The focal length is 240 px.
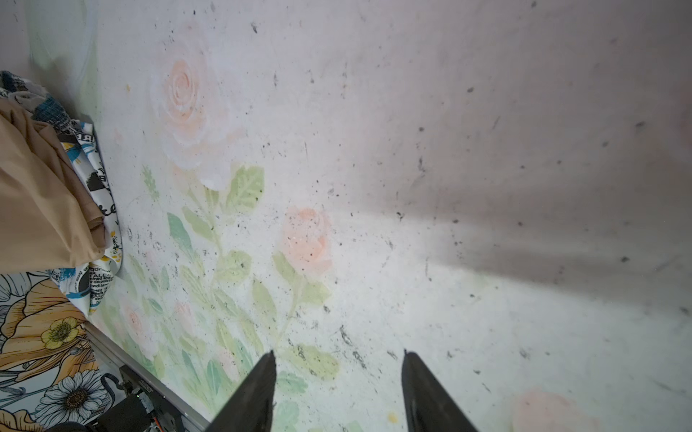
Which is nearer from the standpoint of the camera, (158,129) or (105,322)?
(158,129)

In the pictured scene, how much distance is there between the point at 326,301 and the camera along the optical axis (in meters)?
0.169

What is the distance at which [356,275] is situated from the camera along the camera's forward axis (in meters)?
0.152

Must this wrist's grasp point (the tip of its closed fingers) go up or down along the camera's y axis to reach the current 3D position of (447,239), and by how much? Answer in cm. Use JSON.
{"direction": "up", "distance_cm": 4.5}

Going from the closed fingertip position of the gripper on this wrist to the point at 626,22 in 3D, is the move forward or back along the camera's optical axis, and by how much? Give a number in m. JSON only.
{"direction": "back", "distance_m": 0.017}

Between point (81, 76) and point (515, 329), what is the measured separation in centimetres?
44.8

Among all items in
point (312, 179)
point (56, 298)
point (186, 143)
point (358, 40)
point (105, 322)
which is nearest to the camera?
point (358, 40)

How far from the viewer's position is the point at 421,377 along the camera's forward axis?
7.6 centimetres

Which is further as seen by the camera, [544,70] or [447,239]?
[447,239]

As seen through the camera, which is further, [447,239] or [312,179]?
[312,179]

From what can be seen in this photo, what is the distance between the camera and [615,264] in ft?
0.300

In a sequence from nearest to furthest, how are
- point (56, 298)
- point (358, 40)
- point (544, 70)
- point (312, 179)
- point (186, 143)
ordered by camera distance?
1. point (544, 70)
2. point (358, 40)
3. point (312, 179)
4. point (186, 143)
5. point (56, 298)

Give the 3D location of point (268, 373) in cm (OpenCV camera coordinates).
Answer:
(-2.4, 4.5, 8.1)

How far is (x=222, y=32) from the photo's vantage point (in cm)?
15.7

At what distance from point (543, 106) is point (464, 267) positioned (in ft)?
0.226

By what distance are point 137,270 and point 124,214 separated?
0.073 metres

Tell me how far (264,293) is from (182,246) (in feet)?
0.382

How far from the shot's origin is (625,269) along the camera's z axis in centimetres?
9.1

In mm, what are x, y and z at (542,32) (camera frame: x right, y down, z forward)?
(72, -65, 86)

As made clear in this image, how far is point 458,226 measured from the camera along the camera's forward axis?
115 millimetres

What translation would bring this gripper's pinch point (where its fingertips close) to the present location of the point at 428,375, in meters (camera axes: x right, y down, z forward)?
(0.029, -0.007, -0.018)

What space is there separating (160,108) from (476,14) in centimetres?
24.0

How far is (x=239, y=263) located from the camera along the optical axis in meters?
0.209

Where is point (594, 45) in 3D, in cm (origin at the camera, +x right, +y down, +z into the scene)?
(8.5, -5.7, 8.1)

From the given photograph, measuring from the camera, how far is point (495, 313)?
117 mm

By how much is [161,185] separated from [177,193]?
1.06 inches

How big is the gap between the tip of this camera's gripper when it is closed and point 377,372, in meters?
0.084
